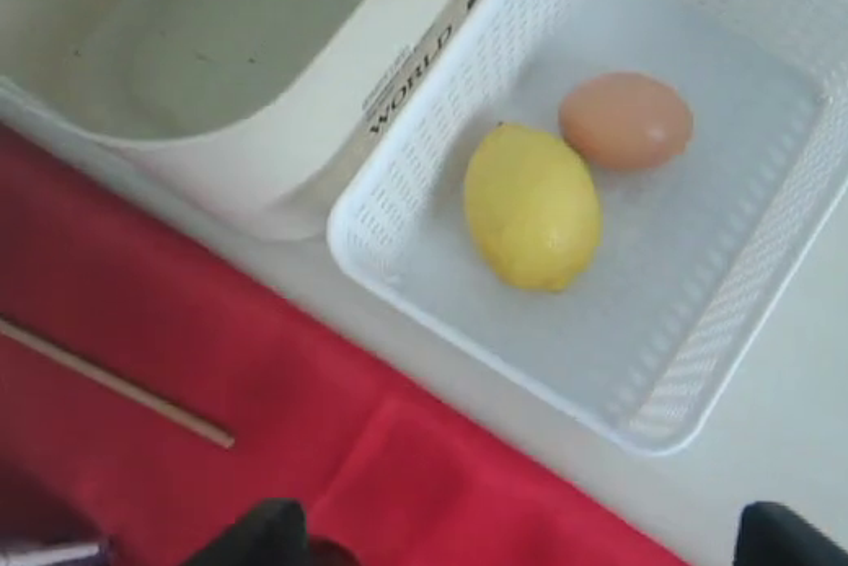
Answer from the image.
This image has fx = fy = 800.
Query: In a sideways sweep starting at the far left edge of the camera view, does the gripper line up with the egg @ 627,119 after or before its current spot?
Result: after
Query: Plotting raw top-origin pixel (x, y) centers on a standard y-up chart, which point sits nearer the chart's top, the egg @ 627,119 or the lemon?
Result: the lemon
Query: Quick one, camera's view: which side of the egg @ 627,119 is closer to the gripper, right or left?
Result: left
